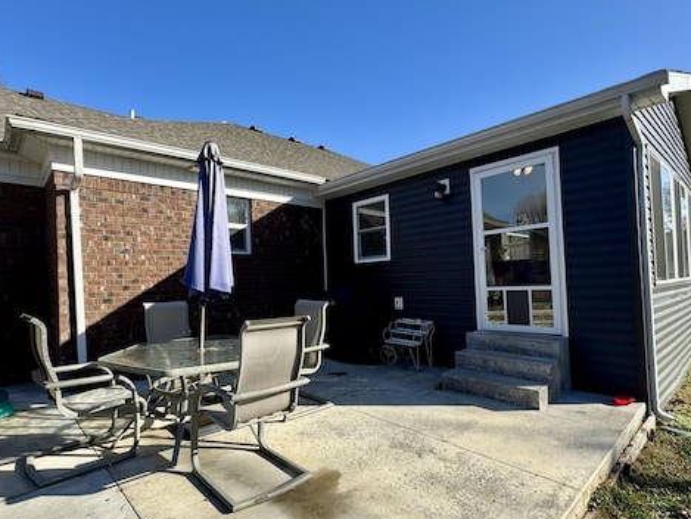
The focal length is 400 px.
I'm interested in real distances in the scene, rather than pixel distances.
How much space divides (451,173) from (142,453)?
519 centimetres

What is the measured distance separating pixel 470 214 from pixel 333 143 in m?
9.66

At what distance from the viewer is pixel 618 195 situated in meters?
4.52

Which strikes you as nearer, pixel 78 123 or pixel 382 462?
pixel 382 462

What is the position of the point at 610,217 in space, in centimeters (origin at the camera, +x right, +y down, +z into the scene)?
(286, -44, 456)

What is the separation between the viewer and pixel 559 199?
495 cm

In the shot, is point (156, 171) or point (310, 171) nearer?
point (156, 171)

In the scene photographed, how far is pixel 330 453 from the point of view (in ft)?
10.2

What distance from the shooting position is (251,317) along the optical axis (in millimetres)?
6696

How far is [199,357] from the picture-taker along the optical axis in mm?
3215

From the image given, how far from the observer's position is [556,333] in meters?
4.95

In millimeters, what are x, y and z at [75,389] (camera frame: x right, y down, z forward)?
(-3710, 1796, 5152)

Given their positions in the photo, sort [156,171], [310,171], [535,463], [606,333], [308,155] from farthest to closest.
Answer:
1. [308,155]
2. [310,171]
3. [156,171]
4. [606,333]
5. [535,463]

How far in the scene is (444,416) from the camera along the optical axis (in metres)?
3.93

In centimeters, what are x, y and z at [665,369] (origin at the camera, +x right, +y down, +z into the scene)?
(370, 130, 484)

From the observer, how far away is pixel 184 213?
243 inches

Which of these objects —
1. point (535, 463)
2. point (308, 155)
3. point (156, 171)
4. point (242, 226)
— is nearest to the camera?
point (535, 463)

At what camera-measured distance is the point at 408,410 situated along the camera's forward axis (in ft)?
13.5

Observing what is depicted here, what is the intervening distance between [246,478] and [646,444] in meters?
3.48

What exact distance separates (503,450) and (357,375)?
2.76 m

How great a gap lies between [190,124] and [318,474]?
912 cm

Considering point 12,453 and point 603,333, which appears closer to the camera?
point 12,453

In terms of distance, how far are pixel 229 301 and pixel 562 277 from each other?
4.80m
